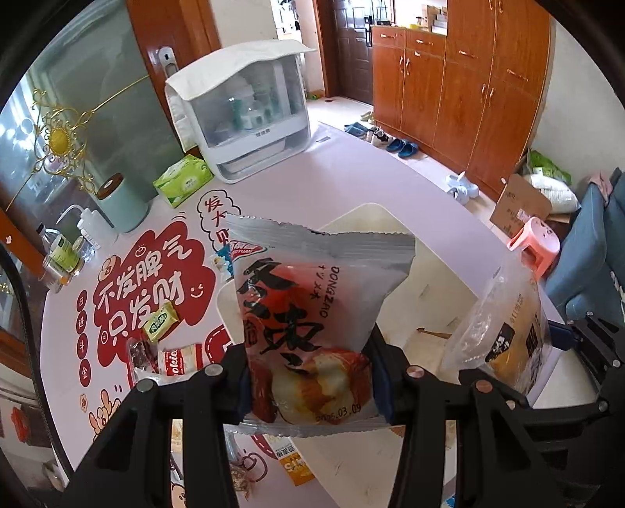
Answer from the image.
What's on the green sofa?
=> The sofa is blue; a pinkish cloth is on it.
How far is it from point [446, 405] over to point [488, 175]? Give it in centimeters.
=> 185.1 cm
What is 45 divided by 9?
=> 45 divided by 9 is 5.
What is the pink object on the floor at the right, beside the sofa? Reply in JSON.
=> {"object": "plastic stool"}
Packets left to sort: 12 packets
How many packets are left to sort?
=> 12 packets
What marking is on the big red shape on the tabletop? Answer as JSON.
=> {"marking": "white Chinese characters"}
